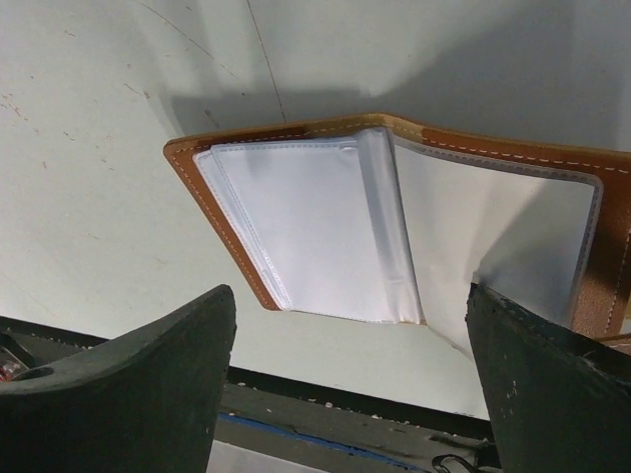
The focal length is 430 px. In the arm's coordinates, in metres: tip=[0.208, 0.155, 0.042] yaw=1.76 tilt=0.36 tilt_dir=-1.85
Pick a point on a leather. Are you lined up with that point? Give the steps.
Leather: pixel (627, 172)
Spot straight below the gripper: (369, 250)
Offset right in the image: about 0.065 m
Offset up in the image: about 0.060 m
Image right, in the arm's axes = (cos(yaw), sin(yaw)) = (cos(1.76), sin(1.76)) = (-0.188, 0.982)
Image up, in the arm's axes = (-sin(yaw), cos(yaw)) = (-0.982, -0.188)
Move = offset right * image right + offset up * image up = 0.065 * (-0.188, 0.982) + 0.060 * (-0.982, -0.188) = (-0.071, 0.053) m
New position = tip + move = (0.208, 0.155) + (-0.071, 0.053) = (0.137, 0.208) m
Distance to move = sqrt((-0.071)^2 + 0.053^2) = 0.089 m
Lined up (within 0.02 m)? 0.089 >= 0.02, so no
